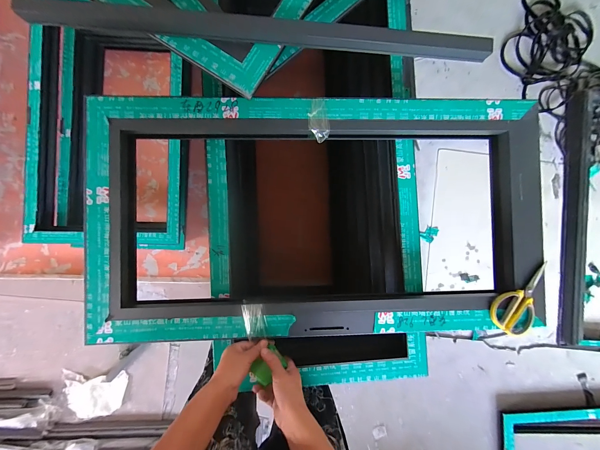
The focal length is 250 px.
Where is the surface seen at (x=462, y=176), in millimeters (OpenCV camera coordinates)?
(817, -246, 1270)

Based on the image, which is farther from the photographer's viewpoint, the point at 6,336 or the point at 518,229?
the point at 6,336

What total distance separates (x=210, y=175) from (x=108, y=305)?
1.069ft

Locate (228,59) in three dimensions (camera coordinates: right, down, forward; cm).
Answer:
(-12.5, -28.9, 44.1)

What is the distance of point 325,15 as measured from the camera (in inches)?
20.62

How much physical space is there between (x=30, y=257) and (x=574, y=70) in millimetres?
2853

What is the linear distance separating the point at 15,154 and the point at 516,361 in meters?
2.623

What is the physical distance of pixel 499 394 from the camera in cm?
128.3

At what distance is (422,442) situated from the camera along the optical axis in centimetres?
127.1

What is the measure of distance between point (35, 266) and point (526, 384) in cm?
243.9

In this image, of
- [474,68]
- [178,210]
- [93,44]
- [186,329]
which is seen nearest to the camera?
[186,329]

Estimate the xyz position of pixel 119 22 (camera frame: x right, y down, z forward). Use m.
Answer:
(-0.332, -0.374, 0.466)

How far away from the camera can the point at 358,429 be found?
1247mm

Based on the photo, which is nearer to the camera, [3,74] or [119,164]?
[119,164]

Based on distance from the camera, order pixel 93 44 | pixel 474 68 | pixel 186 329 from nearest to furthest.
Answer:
pixel 186 329 → pixel 93 44 → pixel 474 68

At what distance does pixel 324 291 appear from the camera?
120.2 cm

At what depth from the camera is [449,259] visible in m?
1.380

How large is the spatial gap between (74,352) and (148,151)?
972 millimetres

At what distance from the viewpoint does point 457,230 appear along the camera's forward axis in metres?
1.343

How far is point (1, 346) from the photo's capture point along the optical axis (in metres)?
1.159

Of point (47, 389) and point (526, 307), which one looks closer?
point (526, 307)

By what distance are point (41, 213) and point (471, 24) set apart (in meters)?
2.174

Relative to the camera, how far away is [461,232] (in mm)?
1328
